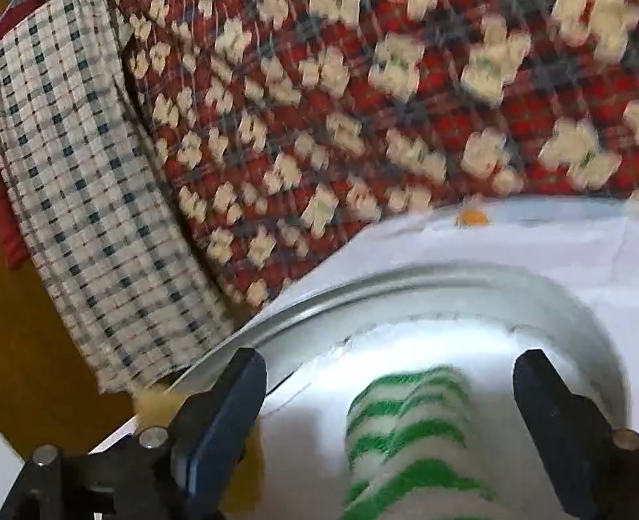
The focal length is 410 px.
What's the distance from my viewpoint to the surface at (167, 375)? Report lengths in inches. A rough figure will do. 39
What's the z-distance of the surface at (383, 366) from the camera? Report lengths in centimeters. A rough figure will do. 28
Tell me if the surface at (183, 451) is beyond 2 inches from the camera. Yes
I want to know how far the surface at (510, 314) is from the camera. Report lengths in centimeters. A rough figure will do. 23
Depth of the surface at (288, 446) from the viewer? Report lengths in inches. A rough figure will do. 10
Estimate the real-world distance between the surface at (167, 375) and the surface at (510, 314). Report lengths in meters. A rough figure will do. 0.96
